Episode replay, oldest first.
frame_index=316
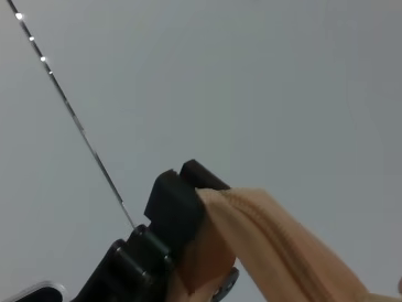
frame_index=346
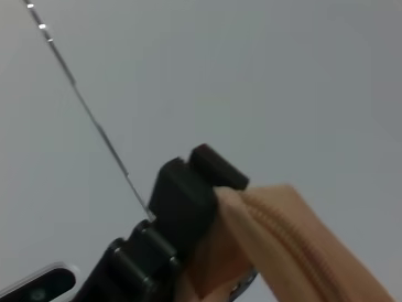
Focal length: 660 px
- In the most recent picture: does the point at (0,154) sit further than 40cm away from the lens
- yes
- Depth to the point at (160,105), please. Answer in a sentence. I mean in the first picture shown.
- It's 74.2cm away.
